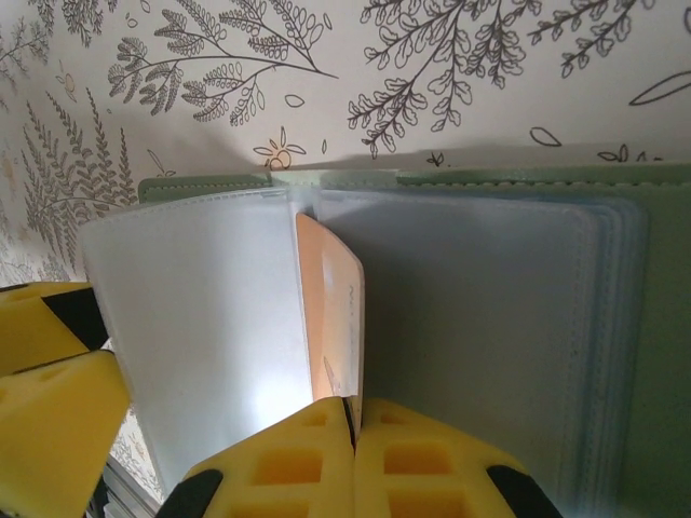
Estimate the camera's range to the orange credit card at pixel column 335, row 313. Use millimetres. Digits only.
94
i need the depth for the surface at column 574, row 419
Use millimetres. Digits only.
78
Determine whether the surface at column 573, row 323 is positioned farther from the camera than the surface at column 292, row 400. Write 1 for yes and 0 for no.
0
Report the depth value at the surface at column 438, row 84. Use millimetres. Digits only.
83
